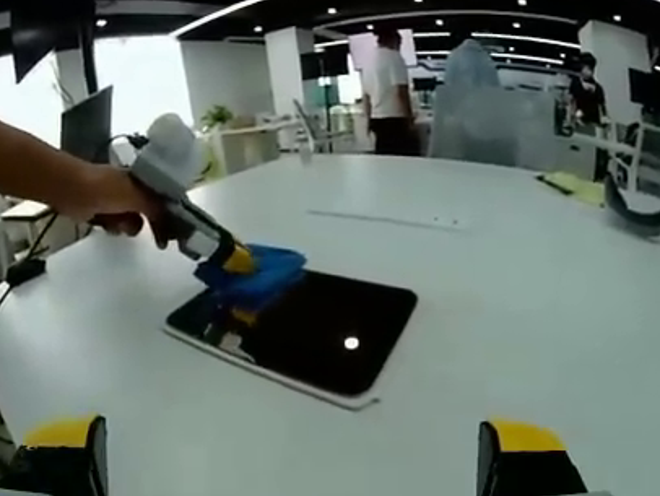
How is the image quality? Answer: The picture is a bit blurry, with bright windows and ceiling lights in the background.
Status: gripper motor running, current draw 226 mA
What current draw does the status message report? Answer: 226 mA
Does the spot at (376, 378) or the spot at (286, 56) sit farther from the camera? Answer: The spot at (286, 56)
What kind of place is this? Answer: An open-plan office
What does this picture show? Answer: A hand holds a gripper tool with a blue cloth against a black-screened tablet on a white table, with people in an office behind.
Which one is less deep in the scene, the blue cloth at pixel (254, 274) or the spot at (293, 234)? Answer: The blue cloth at pixel (254, 274)
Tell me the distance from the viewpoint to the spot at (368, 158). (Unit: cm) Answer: Roughly 112.2 cm
